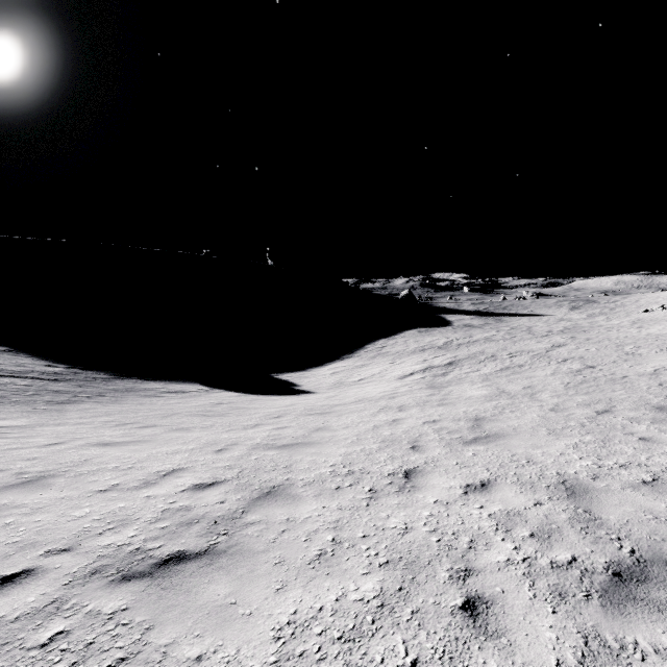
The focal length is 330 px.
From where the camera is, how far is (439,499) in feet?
14.4

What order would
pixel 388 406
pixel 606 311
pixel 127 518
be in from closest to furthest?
pixel 127 518 < pixel 388 406 < pixel 606 311

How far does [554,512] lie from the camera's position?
3.86 metres

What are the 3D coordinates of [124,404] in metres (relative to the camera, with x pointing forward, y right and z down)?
(14.64, -9.17, 3.13)

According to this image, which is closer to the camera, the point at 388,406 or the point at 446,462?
the point at 446,462

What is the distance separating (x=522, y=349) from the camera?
2258 centimetres

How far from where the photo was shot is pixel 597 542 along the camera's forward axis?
325 cm

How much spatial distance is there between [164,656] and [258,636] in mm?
648

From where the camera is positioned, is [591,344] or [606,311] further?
[606,311]

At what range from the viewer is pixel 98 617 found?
2.67 metres

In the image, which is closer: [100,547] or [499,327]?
[100,547]

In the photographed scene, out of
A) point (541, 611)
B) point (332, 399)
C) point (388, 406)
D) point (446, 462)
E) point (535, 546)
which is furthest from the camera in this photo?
point (332, 399)

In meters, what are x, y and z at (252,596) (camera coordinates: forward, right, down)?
(2.88, -0.70, 2.27)

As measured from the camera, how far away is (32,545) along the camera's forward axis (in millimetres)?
3668

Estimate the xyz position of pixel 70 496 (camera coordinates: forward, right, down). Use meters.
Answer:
(4.97, -3.92, 2.43)

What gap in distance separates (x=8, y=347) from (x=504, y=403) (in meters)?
32.3

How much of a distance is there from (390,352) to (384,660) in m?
29.8

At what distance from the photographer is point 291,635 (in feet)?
8.04

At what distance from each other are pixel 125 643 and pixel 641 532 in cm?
475

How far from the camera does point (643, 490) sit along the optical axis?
13.9 ft

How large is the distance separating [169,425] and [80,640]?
27.6 feet

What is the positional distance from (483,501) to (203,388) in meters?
19.7

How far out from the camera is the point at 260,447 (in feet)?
24.3
